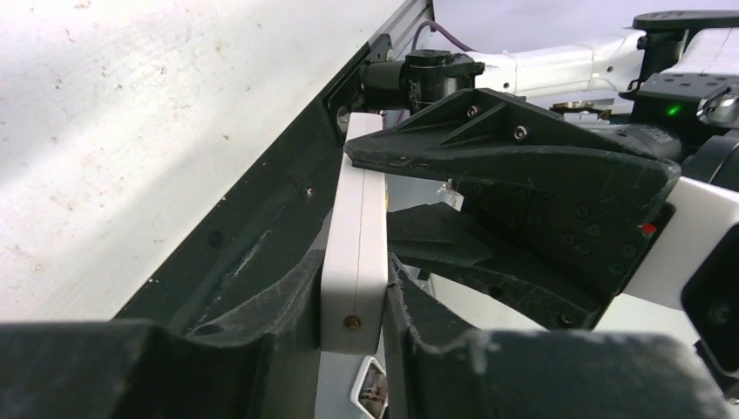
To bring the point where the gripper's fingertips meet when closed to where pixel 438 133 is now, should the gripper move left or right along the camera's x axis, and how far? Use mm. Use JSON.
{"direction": "right", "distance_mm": 39}

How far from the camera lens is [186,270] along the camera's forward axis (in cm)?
29.8

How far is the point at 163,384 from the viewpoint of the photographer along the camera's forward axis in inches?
1.49

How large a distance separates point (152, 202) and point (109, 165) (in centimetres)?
3.9

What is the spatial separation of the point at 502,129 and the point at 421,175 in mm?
51

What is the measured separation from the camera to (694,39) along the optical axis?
38.3 centimetres

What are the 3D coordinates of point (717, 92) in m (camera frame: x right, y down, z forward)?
(0.218, -0.075, 0.232)

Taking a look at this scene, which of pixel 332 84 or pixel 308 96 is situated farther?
pixel 332 84

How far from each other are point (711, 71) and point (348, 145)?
33.5 cm

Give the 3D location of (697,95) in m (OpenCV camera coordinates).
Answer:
(0.201, -0.072, 0.227)

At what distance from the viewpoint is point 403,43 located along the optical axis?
61.9cm

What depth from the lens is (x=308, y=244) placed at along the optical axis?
0.443 metres

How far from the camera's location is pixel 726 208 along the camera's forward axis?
0.138 metres

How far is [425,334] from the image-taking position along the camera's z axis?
0.233 feet

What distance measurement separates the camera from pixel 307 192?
0.426 meters

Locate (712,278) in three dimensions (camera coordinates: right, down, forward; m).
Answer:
(0.134, 0.025, 0.144)

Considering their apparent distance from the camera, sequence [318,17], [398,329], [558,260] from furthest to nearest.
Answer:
[318,17] > [558,260] > [398,329]

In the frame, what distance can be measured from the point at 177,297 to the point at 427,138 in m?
0.235

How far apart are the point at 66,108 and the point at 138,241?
0.305ft

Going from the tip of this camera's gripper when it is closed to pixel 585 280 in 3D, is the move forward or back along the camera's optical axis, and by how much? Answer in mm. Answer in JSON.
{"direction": "forward", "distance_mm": 21}

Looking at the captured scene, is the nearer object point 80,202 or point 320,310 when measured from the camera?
point 320,310

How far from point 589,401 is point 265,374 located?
48 mm

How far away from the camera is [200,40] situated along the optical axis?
28.3 centimetres

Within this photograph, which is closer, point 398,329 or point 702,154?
point 398,329

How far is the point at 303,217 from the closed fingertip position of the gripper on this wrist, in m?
0.286

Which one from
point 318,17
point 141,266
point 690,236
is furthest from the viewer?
point 318,17

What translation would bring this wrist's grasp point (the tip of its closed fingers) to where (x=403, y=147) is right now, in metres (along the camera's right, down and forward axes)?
(0.020, -0.045, 0.012)
